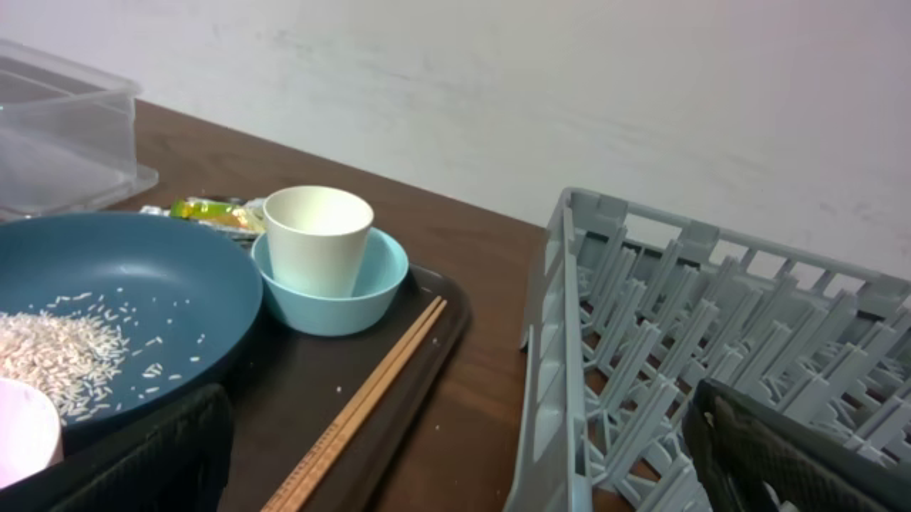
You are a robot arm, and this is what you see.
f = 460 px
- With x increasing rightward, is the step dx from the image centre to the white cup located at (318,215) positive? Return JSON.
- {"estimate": "no"}
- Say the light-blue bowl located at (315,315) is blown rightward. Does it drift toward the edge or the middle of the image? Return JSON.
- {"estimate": "the middle"}
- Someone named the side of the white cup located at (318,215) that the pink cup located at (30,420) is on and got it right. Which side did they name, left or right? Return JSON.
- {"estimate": "left"}
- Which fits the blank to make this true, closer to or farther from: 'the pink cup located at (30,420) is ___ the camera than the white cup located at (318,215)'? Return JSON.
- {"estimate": "closer to"}
